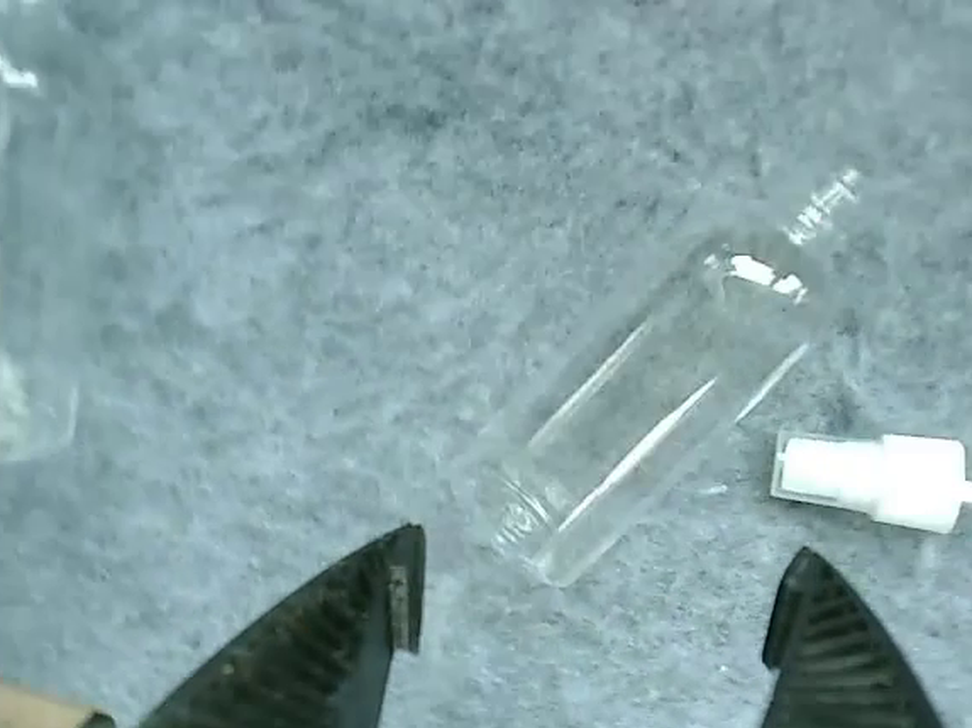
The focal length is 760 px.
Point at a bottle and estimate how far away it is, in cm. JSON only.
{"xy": [574, 461], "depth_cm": 20.7}
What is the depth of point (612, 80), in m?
0.176
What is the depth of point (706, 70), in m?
0.175
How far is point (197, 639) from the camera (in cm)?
23.4
